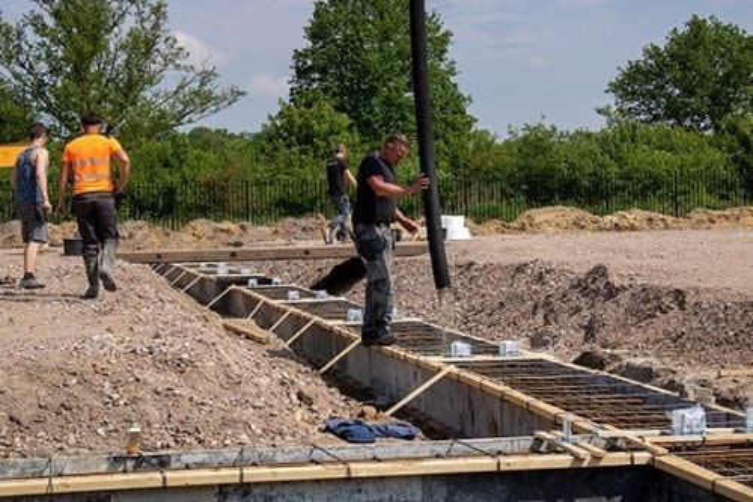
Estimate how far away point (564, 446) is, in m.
7.371
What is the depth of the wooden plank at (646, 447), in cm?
734.4
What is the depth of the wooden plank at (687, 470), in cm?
678.9
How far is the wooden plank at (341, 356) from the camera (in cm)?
1230.5
